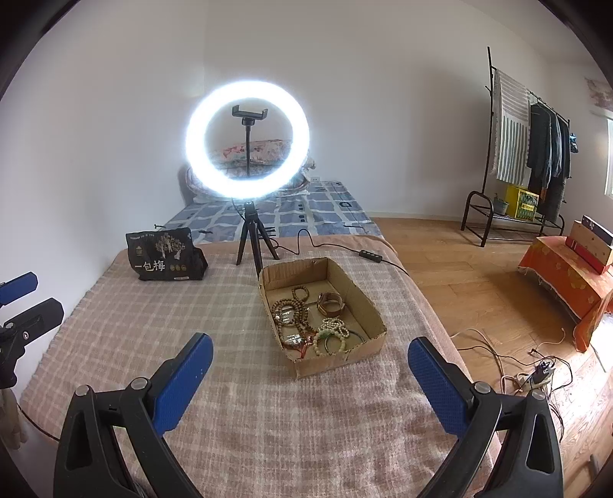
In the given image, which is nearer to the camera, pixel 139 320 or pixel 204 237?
pixel 139 320

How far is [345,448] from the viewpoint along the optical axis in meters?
0.24

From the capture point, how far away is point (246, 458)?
22.9 cm

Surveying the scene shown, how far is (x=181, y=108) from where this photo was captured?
102.5 centimetres

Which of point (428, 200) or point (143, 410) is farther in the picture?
point (428, 200)

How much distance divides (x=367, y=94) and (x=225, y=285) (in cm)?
170.6

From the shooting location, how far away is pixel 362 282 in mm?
564

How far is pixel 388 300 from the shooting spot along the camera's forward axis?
1.635ft

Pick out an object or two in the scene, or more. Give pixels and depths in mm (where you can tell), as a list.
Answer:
- bangle (330, 302)
- box (367, 306): 415 mm

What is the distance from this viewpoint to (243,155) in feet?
3.77

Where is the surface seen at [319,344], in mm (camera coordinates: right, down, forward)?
(20, 138, 397)

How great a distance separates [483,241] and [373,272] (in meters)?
1.48

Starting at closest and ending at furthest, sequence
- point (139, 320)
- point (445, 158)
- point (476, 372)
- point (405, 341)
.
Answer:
1. point (405, 341)
2. point (139, 320)
3. point (476, 372)
4. point (445, 158)

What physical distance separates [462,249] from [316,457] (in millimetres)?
1678

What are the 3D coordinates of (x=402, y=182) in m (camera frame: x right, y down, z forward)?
(0.787, -0.696, 1.767)

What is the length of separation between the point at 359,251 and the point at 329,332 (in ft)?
1.17

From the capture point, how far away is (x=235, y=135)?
148.3cm

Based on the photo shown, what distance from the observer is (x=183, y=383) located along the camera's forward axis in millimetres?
70
